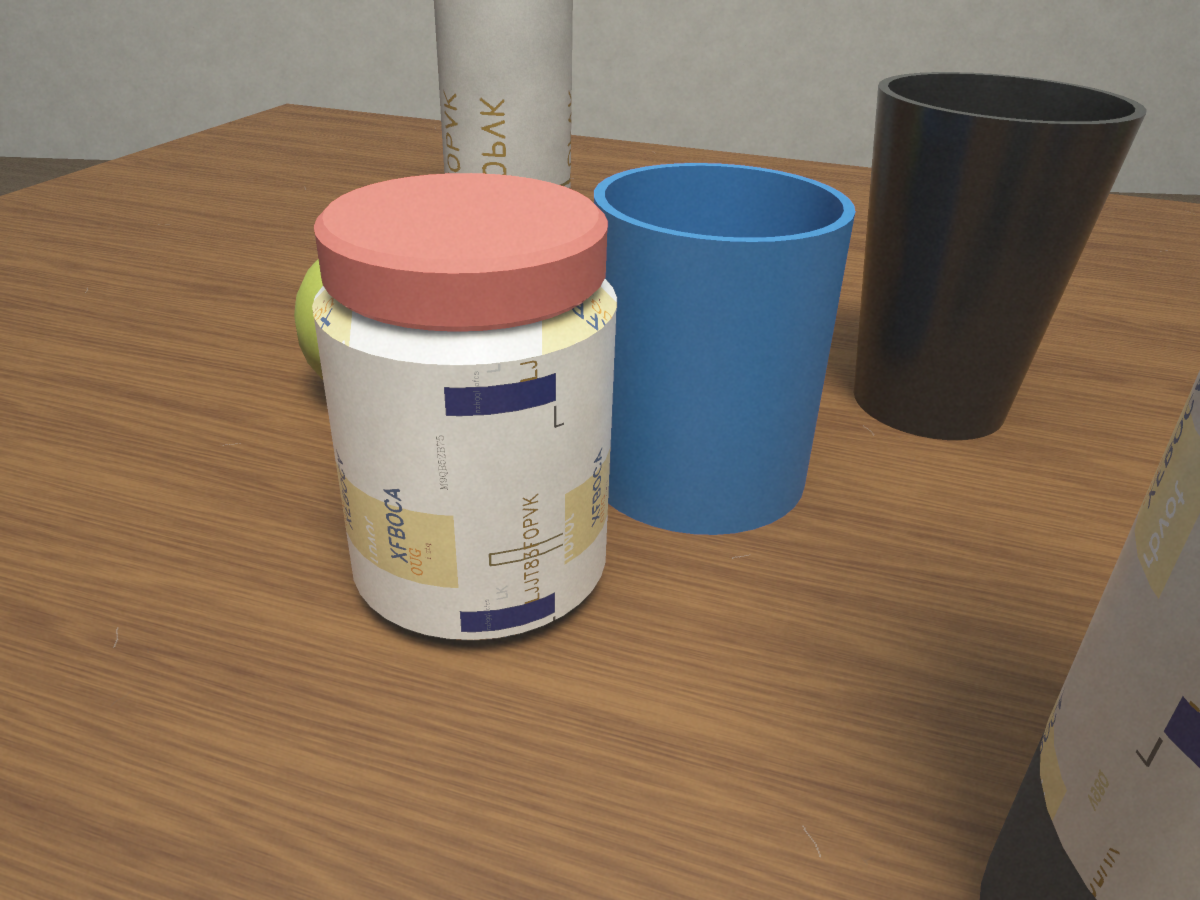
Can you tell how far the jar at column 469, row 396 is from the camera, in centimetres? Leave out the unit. 18.2
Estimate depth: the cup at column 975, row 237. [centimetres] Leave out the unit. 27.0
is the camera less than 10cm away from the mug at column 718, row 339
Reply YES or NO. NO
